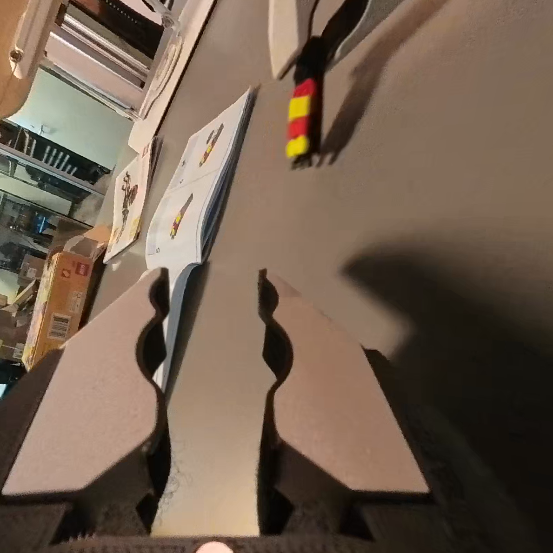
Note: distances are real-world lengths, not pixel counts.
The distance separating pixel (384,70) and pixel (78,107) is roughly 462.1cm.
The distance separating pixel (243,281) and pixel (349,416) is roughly 14.2cm.
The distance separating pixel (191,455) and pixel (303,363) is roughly 13.5cm.
